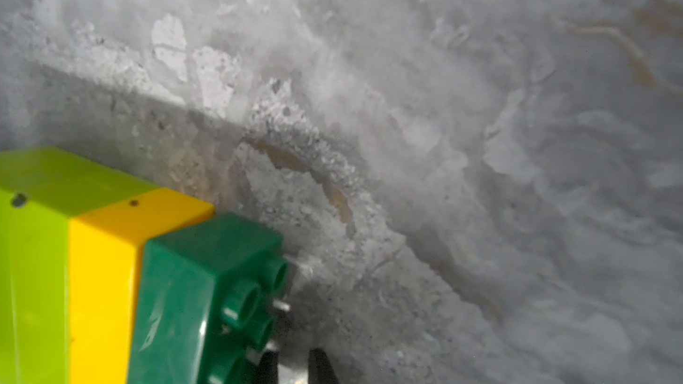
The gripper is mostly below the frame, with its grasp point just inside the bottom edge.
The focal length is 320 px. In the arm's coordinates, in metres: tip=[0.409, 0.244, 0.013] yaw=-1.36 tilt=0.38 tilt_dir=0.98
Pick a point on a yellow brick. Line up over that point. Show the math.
Yellow brick: pixel (111, 232)
Spot straight below the gripper: (302, 361)
Gap right in the picture ≈ -0.040 m
Gap up in the picture ≈ 0.044 m
Picture right, in the arm's axes = (cos(yaw), sin(yaw)) = (cos(-1.36), sin(-1.36)) = (0.209, -0.978)
Picture up, in the arm's axes = (-sin(yaw), cos(yaw)) = (0.978, 0.209)
Move = gap right × picture right + gap up × picture up = -0.040 × (0.209, -0.978) + 0.044 × (0.978, 0.209) = (0.035, 0.048) m
Goal = tip + move = (0.409, 0.244) + (0.035, 0.048) = (0.444, 0.292) m
Length of the move = √(0.035² + 0.048²) = 0.059 m
Lined up before the move (within 0.02 m)? 0.059 ≥ 0.02, so no
